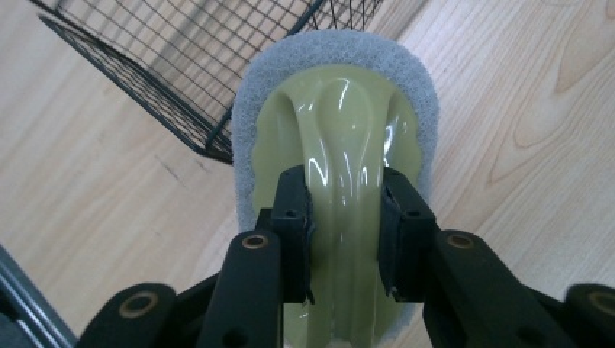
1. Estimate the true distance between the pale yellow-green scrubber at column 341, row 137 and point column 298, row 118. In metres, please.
0.014
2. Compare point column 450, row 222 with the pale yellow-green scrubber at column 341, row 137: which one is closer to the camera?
pale yellow-green scrubber at column 341, row 137
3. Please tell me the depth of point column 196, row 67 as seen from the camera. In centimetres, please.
25.8
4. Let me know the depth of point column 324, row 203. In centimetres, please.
8.8
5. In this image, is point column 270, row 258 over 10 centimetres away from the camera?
No
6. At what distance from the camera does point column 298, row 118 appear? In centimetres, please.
9.1
